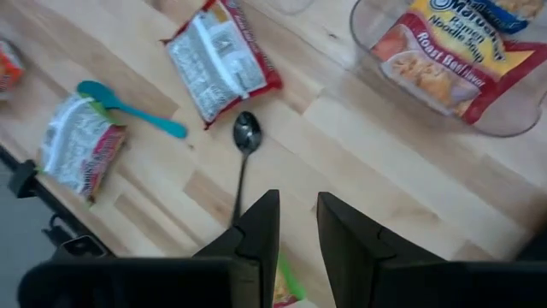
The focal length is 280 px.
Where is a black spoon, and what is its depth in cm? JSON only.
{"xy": [248, 132], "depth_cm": 34.6}
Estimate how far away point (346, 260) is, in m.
0.07
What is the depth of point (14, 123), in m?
0.45
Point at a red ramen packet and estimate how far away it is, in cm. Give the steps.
Location: (449, 59)
Edges: (394, 25), (510, 87)
Apparent size = sqrt((510 - 394)**2 + (87 - 25)**2) = 132 px
Real size ~ 13.1 cm
Distance from the camera = focal length * real size / apparent size = 280 * 13.1 / 132 = 27.8 cm
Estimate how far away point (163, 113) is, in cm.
39.1
